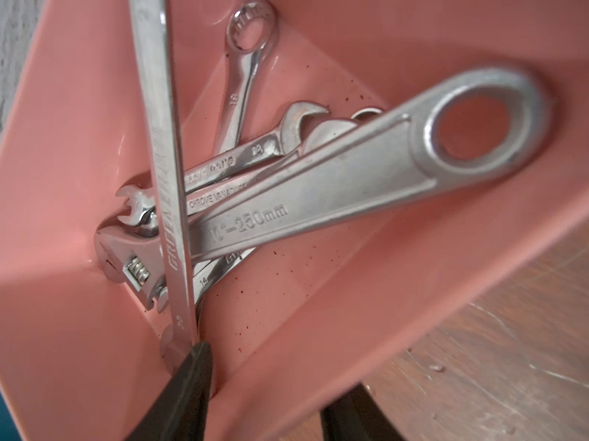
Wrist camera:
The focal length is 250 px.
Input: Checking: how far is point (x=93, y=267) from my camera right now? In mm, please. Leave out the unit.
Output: 178
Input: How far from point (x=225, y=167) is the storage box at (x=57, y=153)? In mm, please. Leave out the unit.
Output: 93
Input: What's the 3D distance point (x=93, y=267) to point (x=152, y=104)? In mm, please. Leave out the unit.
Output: 164
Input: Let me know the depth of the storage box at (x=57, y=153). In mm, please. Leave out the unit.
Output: 124
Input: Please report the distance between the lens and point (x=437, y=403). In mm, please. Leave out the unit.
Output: 131
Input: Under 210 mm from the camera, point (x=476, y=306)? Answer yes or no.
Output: Yes.
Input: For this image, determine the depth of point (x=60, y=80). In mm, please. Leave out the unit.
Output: 105
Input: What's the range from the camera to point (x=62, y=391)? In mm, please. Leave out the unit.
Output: 126
